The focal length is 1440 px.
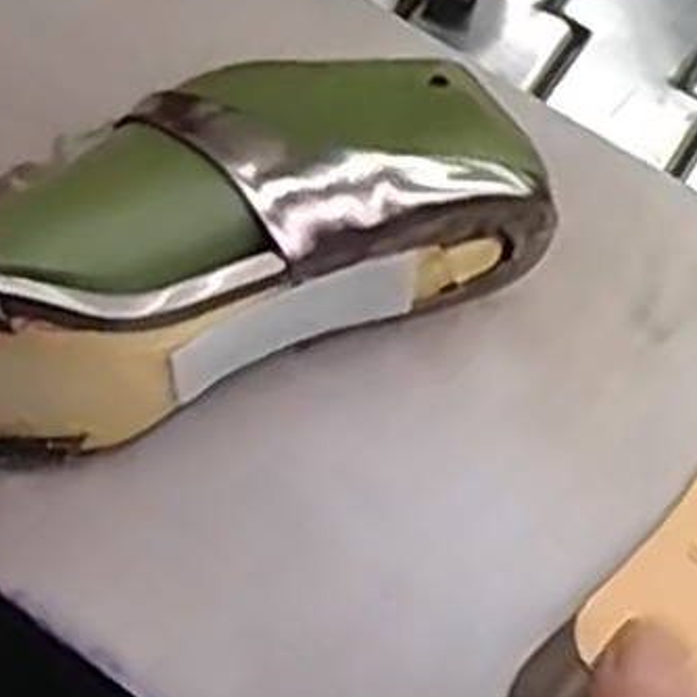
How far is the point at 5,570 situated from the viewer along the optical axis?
0.45 metres

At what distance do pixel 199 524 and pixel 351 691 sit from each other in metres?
0.07

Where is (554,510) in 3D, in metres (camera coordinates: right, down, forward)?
(0.066, 0.053, 0.478)

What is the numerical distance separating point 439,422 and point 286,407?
0.168 feet

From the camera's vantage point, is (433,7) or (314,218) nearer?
(314,218)

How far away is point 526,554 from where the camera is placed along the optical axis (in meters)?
0.47

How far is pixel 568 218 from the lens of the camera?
51.5 cm

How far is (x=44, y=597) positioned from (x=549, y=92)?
29.6cm

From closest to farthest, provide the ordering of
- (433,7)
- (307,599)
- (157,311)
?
(157,311) < (307,599) < (433,7)

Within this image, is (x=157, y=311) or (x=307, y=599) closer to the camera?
(x=157, y=311)

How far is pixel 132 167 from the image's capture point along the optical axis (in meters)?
0.44

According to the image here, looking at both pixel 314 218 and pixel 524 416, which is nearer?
pixel 314 218

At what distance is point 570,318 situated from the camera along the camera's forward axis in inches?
19.86

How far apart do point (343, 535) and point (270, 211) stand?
11.1 cm

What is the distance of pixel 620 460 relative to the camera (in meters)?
0.49

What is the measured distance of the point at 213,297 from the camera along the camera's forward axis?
0.43 meters

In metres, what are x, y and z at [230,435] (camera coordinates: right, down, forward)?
(-0.039, 0.029, 0.475)

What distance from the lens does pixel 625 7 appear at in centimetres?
61.6

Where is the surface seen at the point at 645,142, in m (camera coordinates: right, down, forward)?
(0.121, -0.084, 0.596)

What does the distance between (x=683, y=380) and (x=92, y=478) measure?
0.664 ft

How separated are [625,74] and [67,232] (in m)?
0.29

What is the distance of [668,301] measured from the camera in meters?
0.51

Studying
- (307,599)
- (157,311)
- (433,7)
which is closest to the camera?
(157,311)
